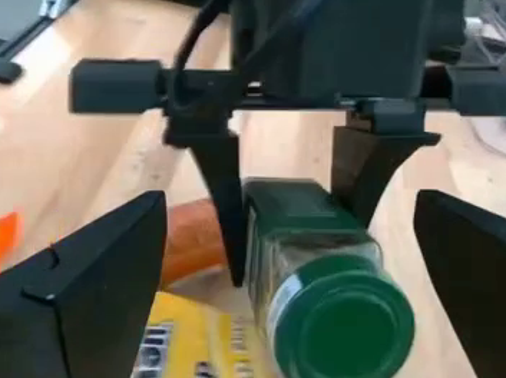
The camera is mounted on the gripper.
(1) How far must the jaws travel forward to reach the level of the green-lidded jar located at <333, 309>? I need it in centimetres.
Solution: 1.2 cm along the approach axis.
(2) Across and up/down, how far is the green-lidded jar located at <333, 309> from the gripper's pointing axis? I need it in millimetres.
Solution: Move 15 mm to the right and 42 mm down.
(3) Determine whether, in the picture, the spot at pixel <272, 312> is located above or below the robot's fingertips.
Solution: The spot at pixel <272, 312> appears below the robot's fingertips in the picture.
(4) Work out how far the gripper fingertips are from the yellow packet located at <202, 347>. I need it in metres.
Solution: 0.124 m away.
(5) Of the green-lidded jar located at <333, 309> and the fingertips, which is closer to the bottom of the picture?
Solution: The green-lidded jar located at <333, 309> is closer to the bottom edge than the fingertips.
